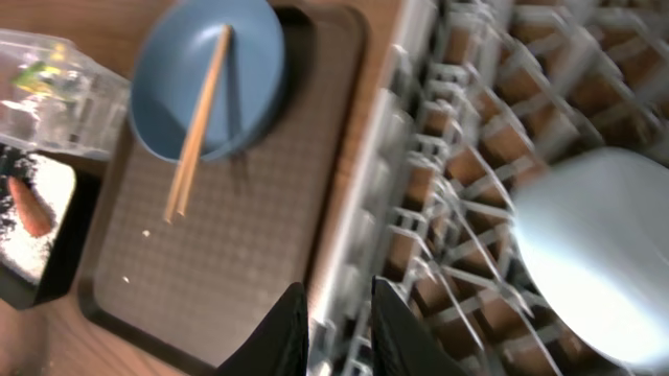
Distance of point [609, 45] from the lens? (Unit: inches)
10.4
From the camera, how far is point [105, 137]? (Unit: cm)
43.0
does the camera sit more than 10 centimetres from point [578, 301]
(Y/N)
Y.
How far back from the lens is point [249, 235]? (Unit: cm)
36.0
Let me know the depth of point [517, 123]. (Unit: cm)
27.2
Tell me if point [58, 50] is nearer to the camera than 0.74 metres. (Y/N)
Y.
